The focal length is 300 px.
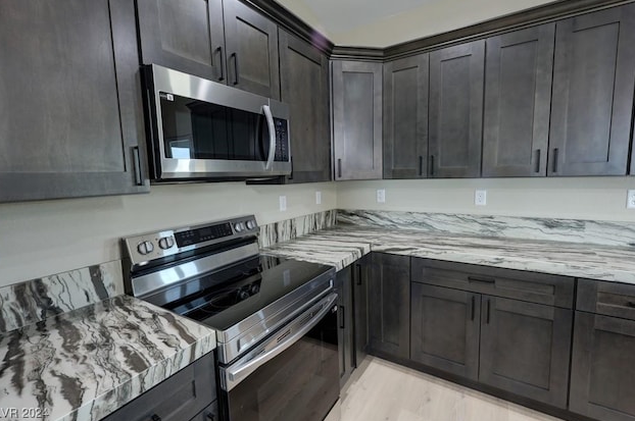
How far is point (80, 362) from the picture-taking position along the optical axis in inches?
32.4

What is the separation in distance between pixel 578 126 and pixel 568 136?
63mm

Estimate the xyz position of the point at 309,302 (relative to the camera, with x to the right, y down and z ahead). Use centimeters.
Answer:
(-3, 42, 138)

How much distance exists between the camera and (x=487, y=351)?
1808 millimetres

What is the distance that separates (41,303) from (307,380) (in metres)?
1.08

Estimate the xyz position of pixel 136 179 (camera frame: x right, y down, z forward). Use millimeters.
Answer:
(-621, -105, 1035)

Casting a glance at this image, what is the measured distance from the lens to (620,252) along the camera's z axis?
1741 millimetres

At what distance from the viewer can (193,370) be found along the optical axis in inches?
36.4

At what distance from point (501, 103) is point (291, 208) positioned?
1566mm

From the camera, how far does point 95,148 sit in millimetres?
931

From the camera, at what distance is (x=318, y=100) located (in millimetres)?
2051

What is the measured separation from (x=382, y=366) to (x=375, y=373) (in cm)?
10

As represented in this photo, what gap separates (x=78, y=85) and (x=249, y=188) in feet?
3.69

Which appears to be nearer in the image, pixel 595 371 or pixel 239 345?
pixel 239 345

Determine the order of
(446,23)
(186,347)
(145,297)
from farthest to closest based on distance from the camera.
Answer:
(446,23)
(145,297)
(186,347)

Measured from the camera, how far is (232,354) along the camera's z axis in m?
1.00

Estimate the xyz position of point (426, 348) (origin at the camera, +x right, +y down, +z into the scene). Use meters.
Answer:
(0.72, 0.91, 2.01)

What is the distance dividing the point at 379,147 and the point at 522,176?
3.11 feet

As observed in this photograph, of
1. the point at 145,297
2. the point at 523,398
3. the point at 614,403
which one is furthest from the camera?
the point at 523,398

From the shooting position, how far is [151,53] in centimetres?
107

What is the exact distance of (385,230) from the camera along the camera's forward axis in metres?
2.54

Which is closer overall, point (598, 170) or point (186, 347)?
point (186, 347)

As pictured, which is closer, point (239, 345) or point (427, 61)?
point (239, 345)
